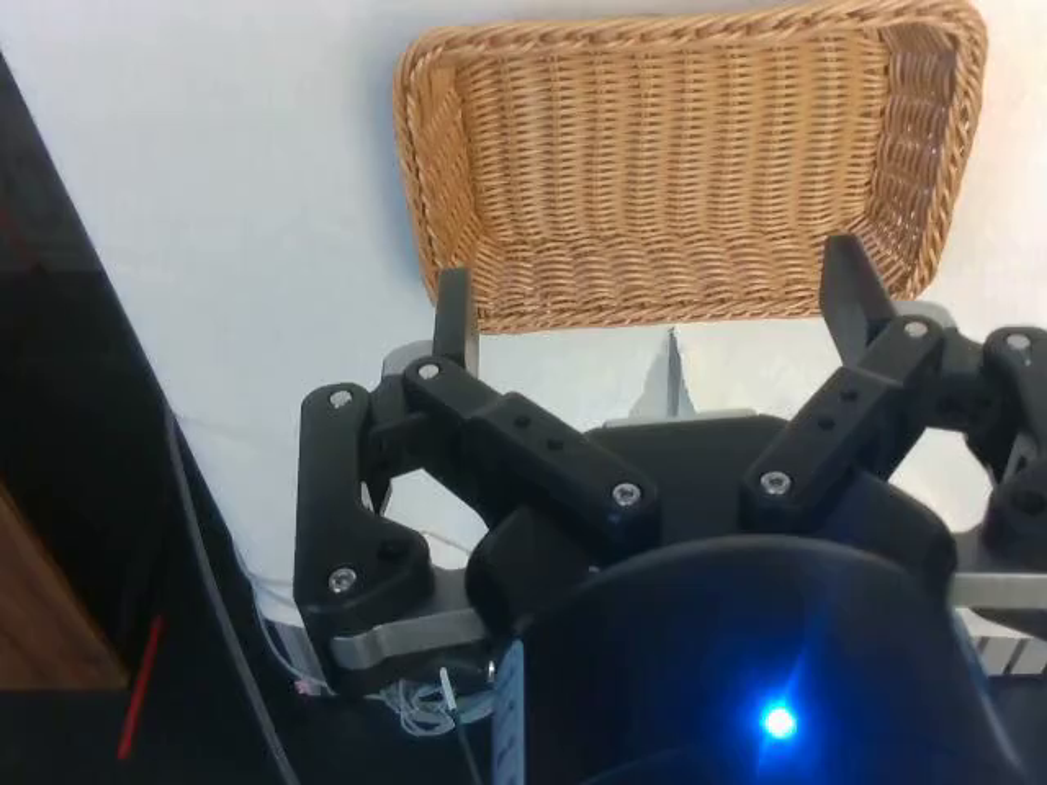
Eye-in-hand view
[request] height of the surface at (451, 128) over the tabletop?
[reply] Its height is 2.7 centimeters.
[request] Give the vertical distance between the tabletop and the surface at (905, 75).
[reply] Its height is 2.3 centimeters.
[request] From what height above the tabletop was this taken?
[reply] The camera is at 52.6 centimeters.
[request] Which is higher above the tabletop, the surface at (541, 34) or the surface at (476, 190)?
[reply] It's the surface at (541, 34).
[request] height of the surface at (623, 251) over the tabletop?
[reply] It's 2.0 centimeters up.
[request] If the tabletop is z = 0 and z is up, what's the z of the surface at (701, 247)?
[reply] It's 2.0 centimeters up.
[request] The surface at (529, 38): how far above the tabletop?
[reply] It's 6.3 centimeters up.
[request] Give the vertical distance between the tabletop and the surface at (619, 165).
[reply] It's 1.5 centimeters up.
